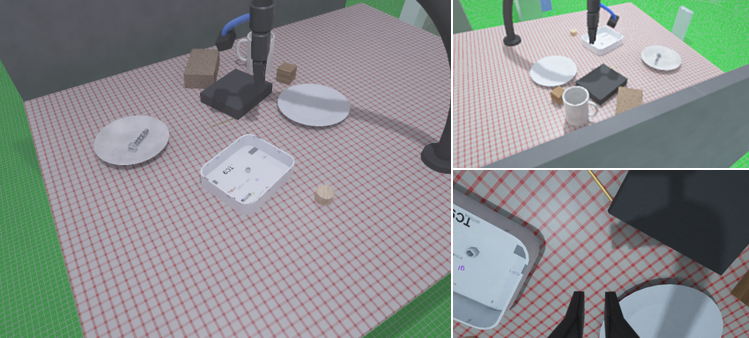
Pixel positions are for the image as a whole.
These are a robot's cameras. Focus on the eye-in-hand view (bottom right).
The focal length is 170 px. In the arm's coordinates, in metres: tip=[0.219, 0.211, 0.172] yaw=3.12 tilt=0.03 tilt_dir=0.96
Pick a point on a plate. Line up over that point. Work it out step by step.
Plate: at (671, 313)
Going straight down, the gripper lands at: (596, 250)
Error right in the picture ~ 0.126 m
Error up in the picture ~ -0.106 m
Picture right, in the arm's axes = (cos(yaw), sin(yaw)) = (cos(3.12), sin(3.12)) = (-1.000, 0.022)
Picture up, in the arm's axes = (-sin(yaw), cos(yaw)) = (-0.022, -1.000)
Move = error right * picture right + error up * picture up = 0.126 * (-1.000, 0.022) + (-0.106) * (-0.022, -1.000) = (-0.124, 0.109) m
New position = tip + move = (0.219, 0.211) + (-0.124, 0.109) = (0.095, 0.320) m
Length of the move = sqrt((-0.124)**2 + 0.109**2) = 0.165 m
Already lined up (within 0.02 m)? 0.165 >= 0.02, so no
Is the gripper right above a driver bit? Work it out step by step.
Driver bit: at (600, 185)
Going straight down, the gripper lands at: (596, 250)
Error right in the picture ~ 0.003 m
Error up in the picture ~ 0.086 m
Picture right, in the arm's axes = (cos(yaw), sin(yaw)) = (cos(3.12), sin(3.12)) = (-1.000, 0.022)
Picture up, in the arm's axes = (-sin(yaw), cos(yaw)) = (-0.022, -1.000)
Move = error right * picture right + error up * picture up = 0.003 * (-1.000, 0.022) + 0.086 * (-0.022, -1.000) = (-0.005, -0.086) m
New position = tip + move = (0.219, 0.211) + (-0.005, -0.086) = (0.214, 0.125) m
Length of the move = sqrt((-0.005)**2 + (-0.086)**2) = 0.086 m
Lined up (within 0.02 m)? 0.086 >= 0.02, so no
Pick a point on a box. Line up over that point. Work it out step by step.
Box: at (689, 211)
Going straight down, the gripper lands at: (596, 250)
Error right in the picture ~ 0.105 m
Error up in the picture ~ 0.060 m
Picture right, in the arm's axes = (cos(yaw), sin(yaw)) = (cos(3.12), sin(3.12)) = (-1.000, 0.022)
Picture up, in the arm's axes = (-sin(yaw), cos(yaw)) = (-0.022, -1.000)
Move = error right * picture right + error up * picture up = 0.105 * (-1.000, 0.022) + 0.060 * (-0.022, -1.000) = (-0.106, -0.058) m
New position = tip + move = (0.219, 0.211) + (-0.106, -0.058) = (0.113, 0.153) m
Length of the move = sqrt((-0.106)**2 + (-0.058)**2) = 0.121 m
Already lined up (within 0.02 m)? 0.121 >= 0.02, so no
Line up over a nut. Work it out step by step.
Nut: at (469, 253)
Going straight down, the gripper lands at: (596, 250)
Error right in the picture ~ -0.179 m
Error up in the picture ~ -0.008 m
Picture right, in the arm's axes = (cos(yaw), sin(yaw)) = (cos(3.12), sin(3.12)) = (-1.000, 0.022)
Picture up, in the arm's axes = (-sin(yaw), cos(yaw)) = (-0.022, -1.000)
Move = error right * picture right + error up * picture up = -0.179 * (-1.000, 0.022) + (-0.008) * (-0.022, -1.000) = (0.179, 0.004) m
New position = tip + move = (0.219, 0.211) + (0.179, 0.004) = (0.398, 0.215) m
Length of the move = sqrt(0.179**2 + 0.004**2) = 0.179 m
Already lined up (within 0.02 m)? 0.179 >= 0.02, so no
